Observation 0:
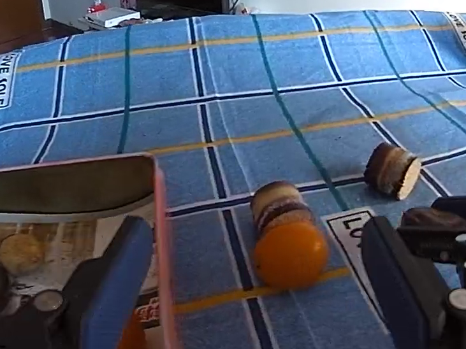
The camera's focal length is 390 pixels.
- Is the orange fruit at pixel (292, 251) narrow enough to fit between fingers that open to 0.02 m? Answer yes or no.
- No
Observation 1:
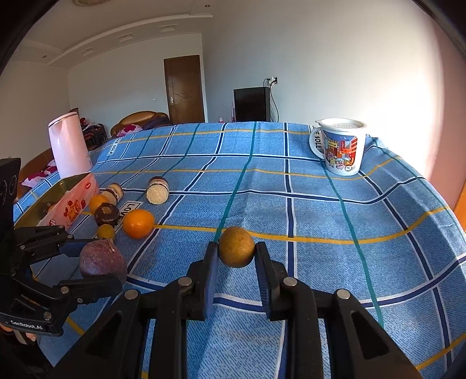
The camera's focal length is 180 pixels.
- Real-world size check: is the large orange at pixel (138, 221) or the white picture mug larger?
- The white picture mug
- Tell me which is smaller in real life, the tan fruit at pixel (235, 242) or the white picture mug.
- The tan fruit
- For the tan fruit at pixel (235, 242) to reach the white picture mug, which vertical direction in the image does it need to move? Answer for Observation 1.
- Up
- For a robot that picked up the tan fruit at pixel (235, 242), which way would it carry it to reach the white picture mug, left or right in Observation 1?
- Right
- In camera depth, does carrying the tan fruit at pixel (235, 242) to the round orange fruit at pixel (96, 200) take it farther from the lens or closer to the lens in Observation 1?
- Farther
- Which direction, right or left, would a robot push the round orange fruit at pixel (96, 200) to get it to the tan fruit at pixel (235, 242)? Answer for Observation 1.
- Right
